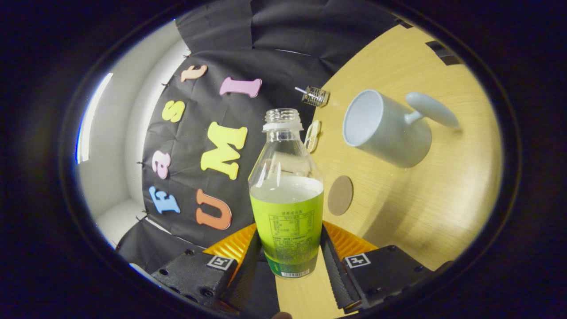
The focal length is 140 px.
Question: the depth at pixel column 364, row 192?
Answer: 23.7 centimetres or so.

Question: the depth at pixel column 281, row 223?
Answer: 9.6 centimetres or so.

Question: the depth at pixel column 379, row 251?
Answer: 6.0 centimetres or so.

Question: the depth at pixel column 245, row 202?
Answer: 84.7 centimetres or so.

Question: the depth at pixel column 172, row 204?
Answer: 83.5 centimetres or so.

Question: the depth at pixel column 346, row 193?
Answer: 29.9 centimetres or so.

